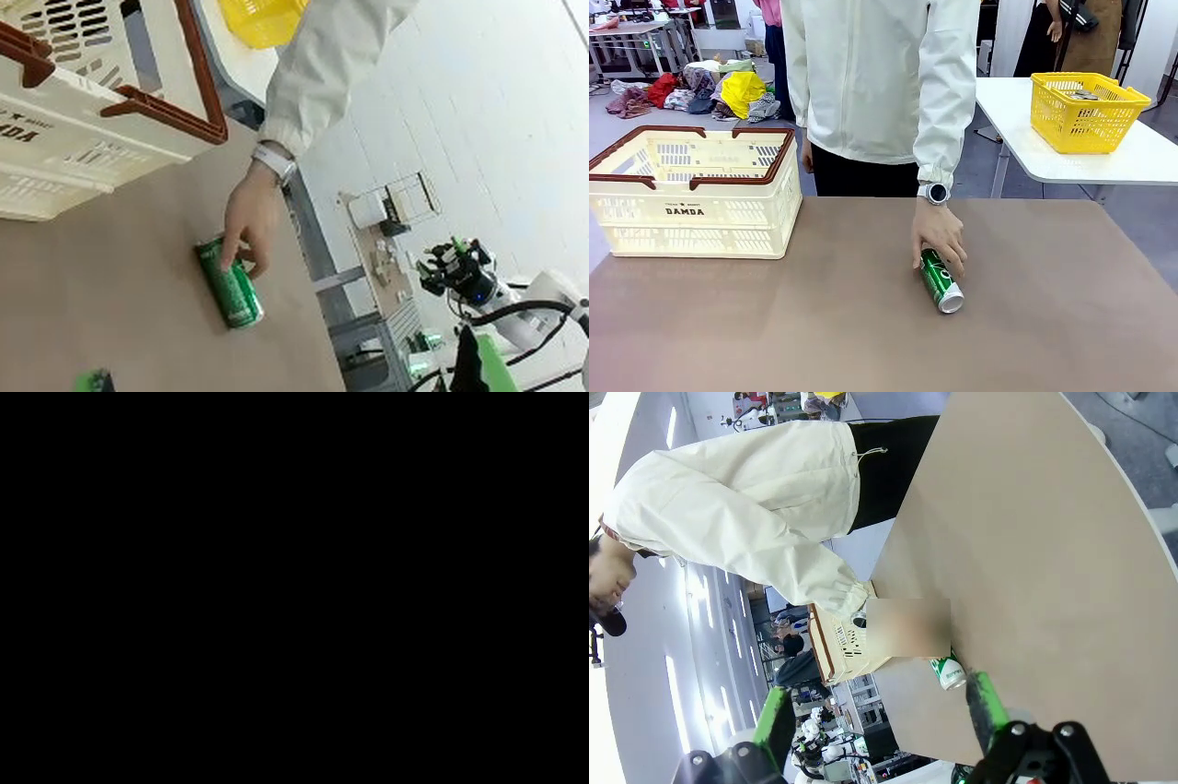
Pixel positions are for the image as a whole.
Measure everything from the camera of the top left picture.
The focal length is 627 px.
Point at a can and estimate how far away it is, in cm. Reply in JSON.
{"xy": [230, 284], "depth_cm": 84.6}
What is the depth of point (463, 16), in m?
4.284
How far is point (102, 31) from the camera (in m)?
0.578
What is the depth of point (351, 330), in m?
2.847
